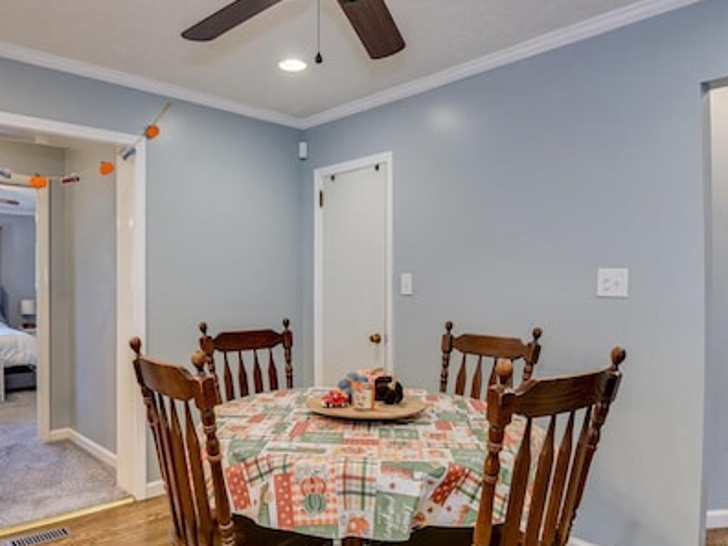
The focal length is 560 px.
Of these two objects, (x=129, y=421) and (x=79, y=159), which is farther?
(x=79, y=159)

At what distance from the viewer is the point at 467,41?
2.71m

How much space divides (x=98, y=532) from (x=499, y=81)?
3.04 meters

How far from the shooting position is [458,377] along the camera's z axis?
2.69 meters

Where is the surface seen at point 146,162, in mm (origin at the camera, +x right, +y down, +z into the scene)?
(-1259, -633, 3123)

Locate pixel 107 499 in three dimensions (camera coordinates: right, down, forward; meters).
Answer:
(-1.48, 1.30, 3.05)

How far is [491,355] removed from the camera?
2584 mm

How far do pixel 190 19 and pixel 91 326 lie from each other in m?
2.39

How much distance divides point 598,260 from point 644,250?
19cm

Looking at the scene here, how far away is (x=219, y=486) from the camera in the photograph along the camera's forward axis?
1448 millimetres

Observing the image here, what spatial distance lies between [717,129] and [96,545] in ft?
12.3

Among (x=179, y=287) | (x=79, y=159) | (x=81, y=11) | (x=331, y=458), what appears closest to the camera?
(x=331, y=458)

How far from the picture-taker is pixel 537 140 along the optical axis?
9.08 ft

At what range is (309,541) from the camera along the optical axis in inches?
66.7

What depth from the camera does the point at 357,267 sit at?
358cm

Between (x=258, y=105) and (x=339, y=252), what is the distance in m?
1.09

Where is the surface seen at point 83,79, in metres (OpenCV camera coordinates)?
(-1.51, -1.03, 2.89)

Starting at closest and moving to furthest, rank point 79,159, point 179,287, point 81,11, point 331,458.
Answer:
point 331,458
point 81,11
point 179,287
point 79,159

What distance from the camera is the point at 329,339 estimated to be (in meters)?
3.76

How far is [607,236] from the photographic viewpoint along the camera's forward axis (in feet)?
8.33

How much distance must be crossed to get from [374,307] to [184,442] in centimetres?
199

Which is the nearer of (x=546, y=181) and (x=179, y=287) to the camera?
(x=546, y=181)

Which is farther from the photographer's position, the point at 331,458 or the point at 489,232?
the point at 489,232
